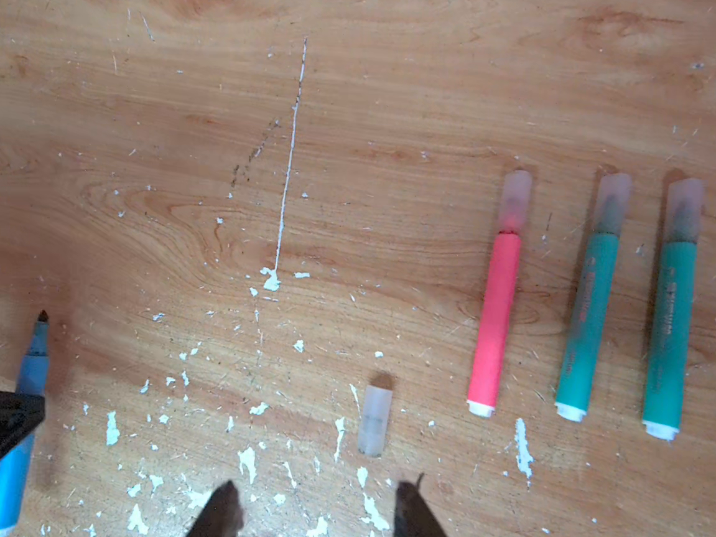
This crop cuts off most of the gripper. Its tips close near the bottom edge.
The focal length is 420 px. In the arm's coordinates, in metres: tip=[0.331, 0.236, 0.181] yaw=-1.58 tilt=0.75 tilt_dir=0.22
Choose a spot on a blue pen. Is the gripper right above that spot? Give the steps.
Blue pen: pixel (579, 361)
Going straight down, the gripper lands at: (366, 433)
Offset right in the picture ≈ 0.117 m
Offset up in the picture ≈ 0.036 m
Picture right, in the arm's axes = (cos(yaw), sin(yaw)) = (cos(-1.58), sin(-1.58)) = (-0.009, -1.000)
Picture up, in the arm's axes = (-sin(yaw), cos(yaw)) = (1.000, -0.009)
Move = offset right × picture right + offset up × picture up = 0.117 × (-0.009, -1.000) + 0.036 × (1.000, -0.009) = (0.035, -0.117) m
New position = tip + move = (0.331, 0.236) + (0.035, -0.117) = (0.366, 0.119) m
Distance to move = √(0.035² + (-0.117)²) = 0.122 m
Lined up (within 0.02 m)? 0.122 ≥ 0.02, so no
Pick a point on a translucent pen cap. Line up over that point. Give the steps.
Translucent pen cap: pixel (687, 192)
Going straight down, the gripper lands at: (366, 433)
Offset right in the picture ≈ 0.188 m
Offset up in the picture ≈ 0.123 m
Picture right, in the arm's axes = (cos(yaw), sin(yaw)) = (cos(-1.58), sin(-1.58)) = (-0.009, -1.000)
Picture up, in the arm's axes = (-sin(yaw), cos(yaw)) = (1.000, -0.009)
Move = offset right × picture right + offset up × picture up = 0.188 × (-0.009, -1.000) + 0.123 × (1.000, -0.009) = (0.121, -0.189) m
New position = tip + move = (0.331, 0.236) + (0.121, -0.189) = (0.452, 0.047) m
Distance to move = √(0.121² + (-0.189)²) = 0.224 m
Lined up to begin with (within 0.02 m)? 0.224 ≥ 0.02, so no
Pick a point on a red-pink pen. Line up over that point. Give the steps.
Red-pink pen: pixel (517, 184)
Going straight down, the gripper lands at: (366, 433)
Offset right in the picture ≈ 0.100 m
Offset up in the picture ≈ 0.137 m
Picture right, in the arm's axes = (cos(yaw), sin(yaw)) = (cos(-1.58), sin(-1.58)) = (-0.009, -1.000)
Picture up, in the arm's axes = (-sin(yaw), cos(yaw)) = (1.000, -0.009)
Move = offset right × picture right + offset up × picture up = 0.100 × (-0.009, -1.000) + 0.137 × (1.000, -0.009) = (0.136, -0.101) m
New position = tip + move = (0.331, 0.236) + (0.136, -0.101) = (0.467, 0.135) m
Distance to move = √(0.136² + (-0.101)²) = 0.169 m
Lined up to begin with (within 0.02 m)? 0.169 ≥ 0.02, so no
